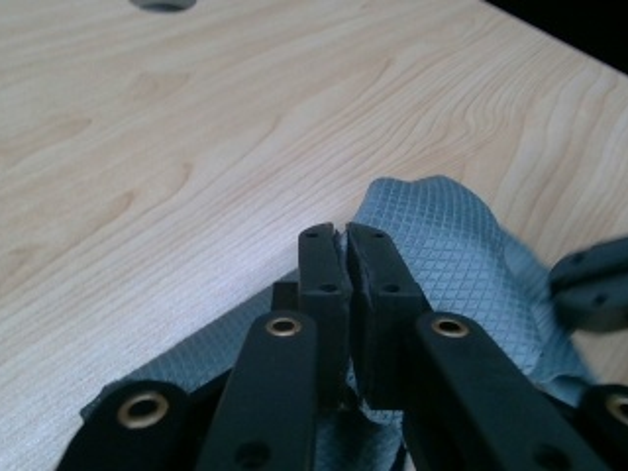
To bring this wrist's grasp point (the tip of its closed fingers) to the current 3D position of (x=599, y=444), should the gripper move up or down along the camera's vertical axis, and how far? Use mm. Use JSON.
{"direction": "down", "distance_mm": 19}

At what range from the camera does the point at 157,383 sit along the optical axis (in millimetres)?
61

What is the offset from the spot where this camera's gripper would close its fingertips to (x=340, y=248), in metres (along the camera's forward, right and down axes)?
(0.003, 0.002, -0.004)

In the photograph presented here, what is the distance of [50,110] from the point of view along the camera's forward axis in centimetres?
22.3

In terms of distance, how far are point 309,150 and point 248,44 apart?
0.356 feet

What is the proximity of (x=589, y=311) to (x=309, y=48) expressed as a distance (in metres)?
0.25

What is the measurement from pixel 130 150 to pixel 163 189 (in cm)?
3.2

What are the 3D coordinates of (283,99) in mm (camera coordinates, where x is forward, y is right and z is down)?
(263, -19, -84)

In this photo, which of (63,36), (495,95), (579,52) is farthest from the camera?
(579,52)

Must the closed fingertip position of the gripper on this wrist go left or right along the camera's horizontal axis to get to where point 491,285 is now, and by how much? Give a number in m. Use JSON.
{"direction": "right", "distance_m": 0.045}

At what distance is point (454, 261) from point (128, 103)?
0.20m

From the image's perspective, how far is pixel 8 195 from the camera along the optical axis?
0.614 ft

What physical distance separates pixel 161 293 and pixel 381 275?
116 mm

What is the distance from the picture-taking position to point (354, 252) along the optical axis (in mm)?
100

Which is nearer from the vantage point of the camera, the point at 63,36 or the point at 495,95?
the point at 63,36

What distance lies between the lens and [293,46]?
0.30 meters

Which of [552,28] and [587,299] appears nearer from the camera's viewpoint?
[587,299]

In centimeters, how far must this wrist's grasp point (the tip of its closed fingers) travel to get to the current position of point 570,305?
6.7

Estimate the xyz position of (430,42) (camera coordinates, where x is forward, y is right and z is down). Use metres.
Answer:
(0.339, 0.092, -0.153)

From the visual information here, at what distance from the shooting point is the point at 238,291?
0.18m

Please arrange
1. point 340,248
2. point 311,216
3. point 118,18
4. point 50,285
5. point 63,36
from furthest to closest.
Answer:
point 118,18 > point 63,36 > point 311,216 > point 50,285 > point 340,248

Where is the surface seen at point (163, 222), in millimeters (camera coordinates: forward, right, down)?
(193, -69, -6)

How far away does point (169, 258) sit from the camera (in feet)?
0.60

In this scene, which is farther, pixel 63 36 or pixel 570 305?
pixel 63 36

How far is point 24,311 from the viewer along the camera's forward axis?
0.16 m

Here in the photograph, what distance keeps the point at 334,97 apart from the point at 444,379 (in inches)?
9.42

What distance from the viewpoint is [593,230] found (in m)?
0.24
